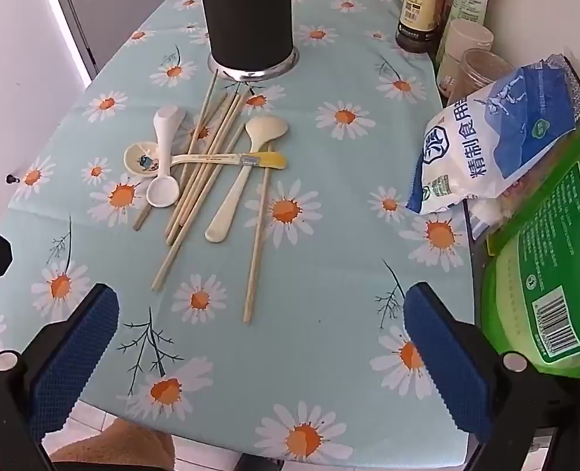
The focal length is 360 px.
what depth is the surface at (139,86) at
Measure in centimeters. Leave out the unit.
40.1
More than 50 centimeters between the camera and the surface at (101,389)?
no
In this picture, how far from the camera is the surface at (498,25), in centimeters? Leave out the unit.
31.7
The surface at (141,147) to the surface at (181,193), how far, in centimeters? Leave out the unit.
7.2
